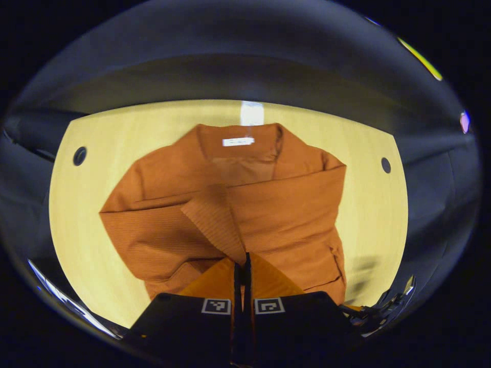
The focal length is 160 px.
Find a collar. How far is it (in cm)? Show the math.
Pixel: (238, 140)
Endpoints: (196, 142), (282, 142)
Size in the image = 282 - 196 = 86 px
Physical size: about 16.1 cm
Depth = focal length * physical size / size in the image = 160 * 16.1 / 86 = 30.0 cm
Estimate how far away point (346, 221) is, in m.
0.311
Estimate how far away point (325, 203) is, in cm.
29.8
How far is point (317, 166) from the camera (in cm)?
30.7
